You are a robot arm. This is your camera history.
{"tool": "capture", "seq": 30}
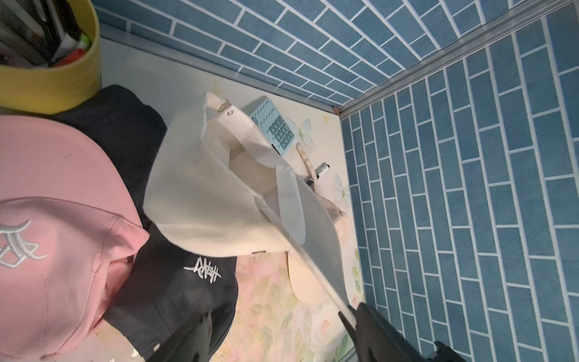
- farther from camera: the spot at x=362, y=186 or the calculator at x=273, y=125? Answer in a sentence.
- The spot at x=362, y=186 is farther.
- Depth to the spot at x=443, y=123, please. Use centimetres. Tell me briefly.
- 54.7 cm, roughly.
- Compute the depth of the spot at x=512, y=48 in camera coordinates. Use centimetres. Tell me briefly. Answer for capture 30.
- Roughly 45.0 cm from the viewpoint.
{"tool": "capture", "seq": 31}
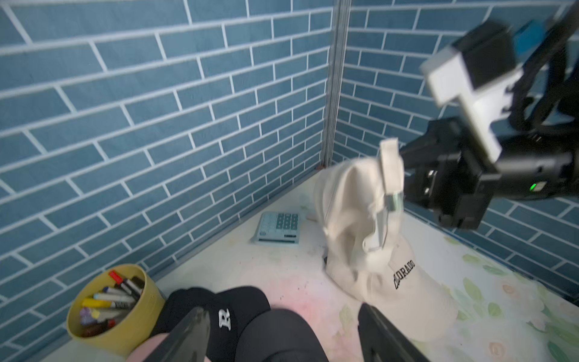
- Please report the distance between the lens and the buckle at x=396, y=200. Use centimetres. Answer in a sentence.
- I'd estimate 20.6 cm.
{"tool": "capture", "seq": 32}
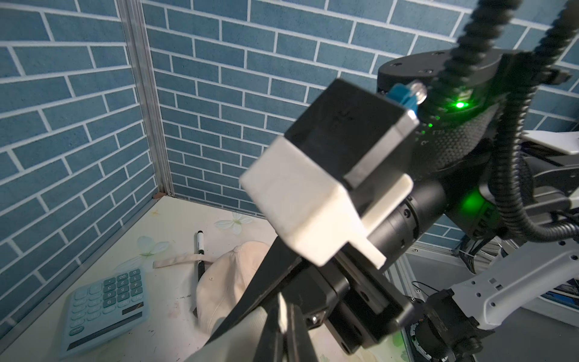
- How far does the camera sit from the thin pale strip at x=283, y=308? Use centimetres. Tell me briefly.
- Depth: 8.7 cm.
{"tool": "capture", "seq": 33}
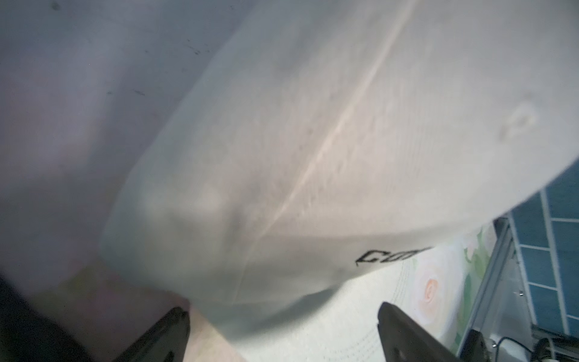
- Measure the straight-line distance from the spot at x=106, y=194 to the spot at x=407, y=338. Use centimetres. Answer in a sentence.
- It comes to 12.2 cm.
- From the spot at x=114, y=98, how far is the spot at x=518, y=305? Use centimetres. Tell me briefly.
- Looks like 66.3 cm.
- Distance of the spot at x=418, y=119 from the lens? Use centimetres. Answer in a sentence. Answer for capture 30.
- Its depth is about 58.9 cm.
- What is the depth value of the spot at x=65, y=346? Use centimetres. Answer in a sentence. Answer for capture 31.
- It's 42.4 cm away.
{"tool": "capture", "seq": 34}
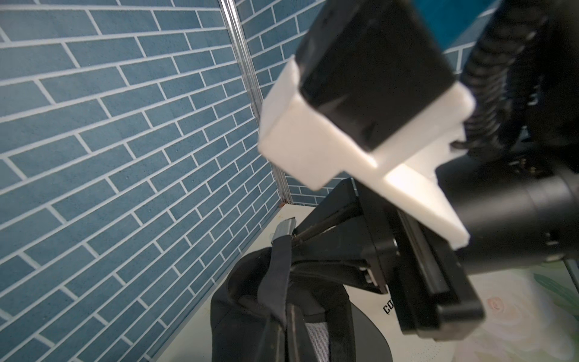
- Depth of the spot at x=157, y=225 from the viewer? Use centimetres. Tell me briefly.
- 49.1 cm.
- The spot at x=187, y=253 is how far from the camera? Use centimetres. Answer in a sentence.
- It's 56.1 cm away.
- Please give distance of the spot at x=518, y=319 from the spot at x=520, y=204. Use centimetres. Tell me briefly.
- Just about 45.4 cm.
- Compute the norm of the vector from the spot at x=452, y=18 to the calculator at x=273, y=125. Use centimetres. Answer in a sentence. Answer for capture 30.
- The distance is about 43.5 cm.
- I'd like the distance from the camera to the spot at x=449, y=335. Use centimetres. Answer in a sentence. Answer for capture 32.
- It's 34.7 cm away.
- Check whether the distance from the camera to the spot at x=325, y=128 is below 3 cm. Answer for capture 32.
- No.
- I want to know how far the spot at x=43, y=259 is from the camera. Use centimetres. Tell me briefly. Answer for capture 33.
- 7.2 cm, roughly.
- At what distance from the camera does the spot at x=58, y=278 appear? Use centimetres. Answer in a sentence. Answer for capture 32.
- The camera is 42.6 cm from the spot at x=58, y=278.
